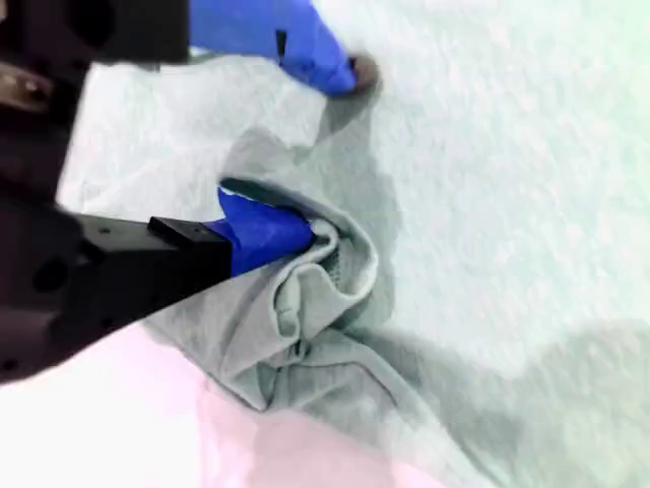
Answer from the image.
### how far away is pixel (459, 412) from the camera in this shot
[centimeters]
12.7 cm.

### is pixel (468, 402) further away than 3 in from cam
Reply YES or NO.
YES.

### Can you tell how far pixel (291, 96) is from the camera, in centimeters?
I'd say 16.1 cm.

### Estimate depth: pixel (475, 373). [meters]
The depth is 0.125 m.

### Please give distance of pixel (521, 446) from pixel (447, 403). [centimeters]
Best guess: 2.1 cm.

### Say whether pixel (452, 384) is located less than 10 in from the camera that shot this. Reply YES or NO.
YES.

